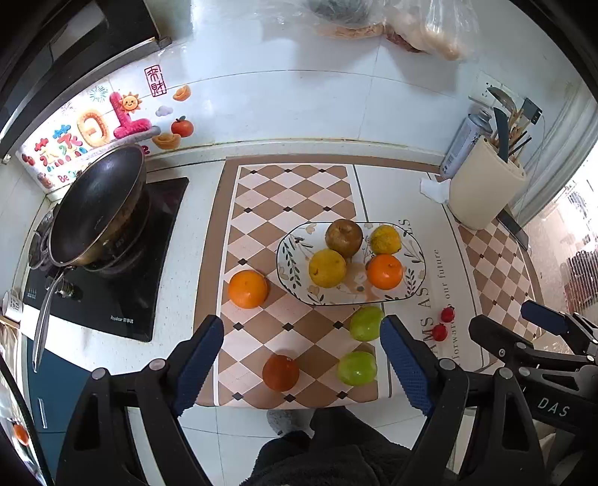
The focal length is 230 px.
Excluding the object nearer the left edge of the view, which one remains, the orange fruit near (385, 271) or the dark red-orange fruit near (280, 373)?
the orange fruit

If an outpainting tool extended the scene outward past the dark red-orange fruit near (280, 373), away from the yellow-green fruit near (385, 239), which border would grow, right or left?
left

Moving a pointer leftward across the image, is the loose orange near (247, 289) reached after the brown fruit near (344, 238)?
yes

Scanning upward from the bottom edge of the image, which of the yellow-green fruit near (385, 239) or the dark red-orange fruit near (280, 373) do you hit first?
the dark red-orange fruit

